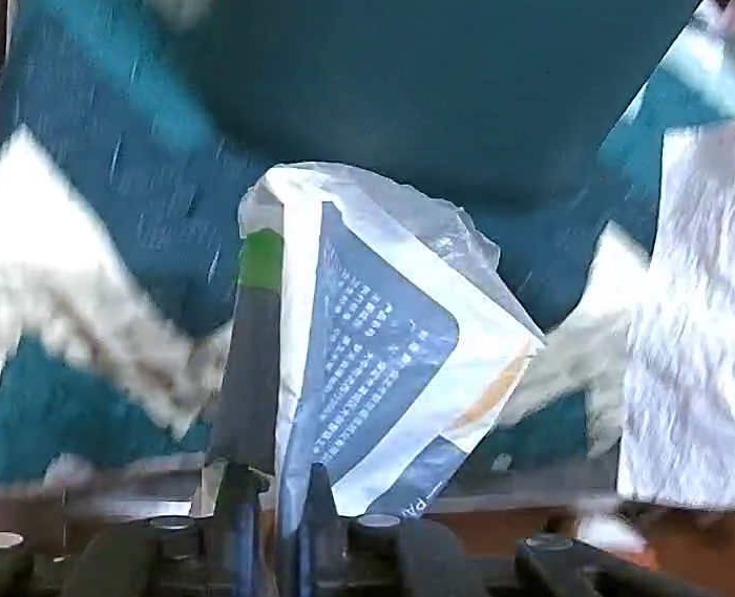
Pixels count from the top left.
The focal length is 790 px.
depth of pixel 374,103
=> Approximately 32.7 cm.
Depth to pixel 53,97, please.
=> Around 34.0 cm.
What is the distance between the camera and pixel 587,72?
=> Somewhere near 32.4 cm.
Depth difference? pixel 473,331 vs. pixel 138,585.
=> Around 8.4 cm, I think.
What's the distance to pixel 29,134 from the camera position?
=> 32.0 cm.
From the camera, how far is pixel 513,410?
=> Somewhere near 43.4 cm.
